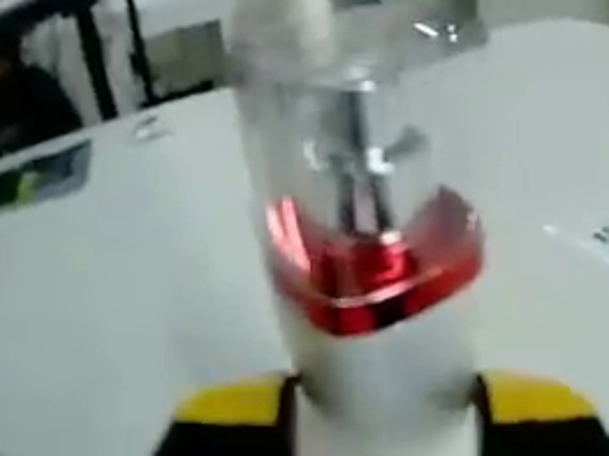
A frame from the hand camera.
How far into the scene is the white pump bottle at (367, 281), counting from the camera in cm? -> I'd estimate 7.8 cm.
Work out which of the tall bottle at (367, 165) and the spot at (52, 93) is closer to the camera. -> The tall bottle at (367, 165) is in front.
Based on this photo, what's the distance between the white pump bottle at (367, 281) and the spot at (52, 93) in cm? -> It's about 186.9 cm.
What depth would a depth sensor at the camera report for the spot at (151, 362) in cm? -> That's 23.7 cm.
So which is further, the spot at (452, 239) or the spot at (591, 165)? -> It's the spot at (591, 165).
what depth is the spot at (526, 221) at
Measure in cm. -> Depth: 28.5 cm.
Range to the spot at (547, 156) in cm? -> Roughly 34.9 cm.
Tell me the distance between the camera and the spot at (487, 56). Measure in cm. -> The spot at (487, 56) sits about 59.0 cm away.
